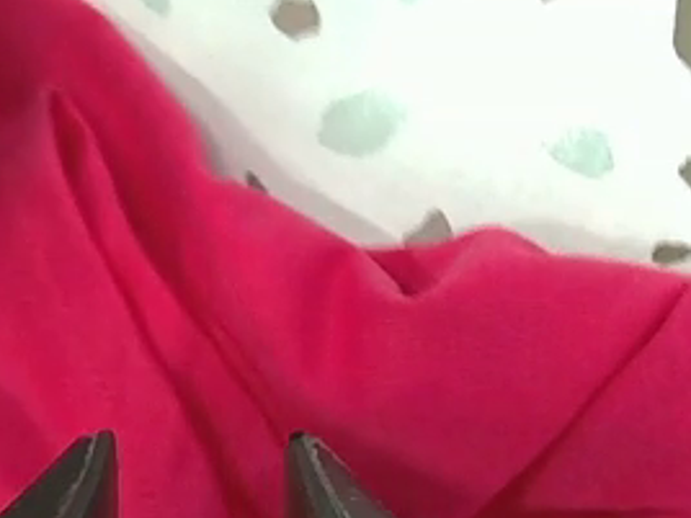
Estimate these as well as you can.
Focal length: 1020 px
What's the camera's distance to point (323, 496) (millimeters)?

Somewhere near 116 millimeters.

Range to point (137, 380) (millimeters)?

Somewhere near 189 millimeters.

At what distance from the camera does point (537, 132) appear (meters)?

Its depth is about 0.181 meters.

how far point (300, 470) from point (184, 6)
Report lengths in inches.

4.5 inches

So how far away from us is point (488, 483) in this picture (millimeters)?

The camera is 157 millimeters from point (488, 483).

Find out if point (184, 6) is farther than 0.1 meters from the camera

yes

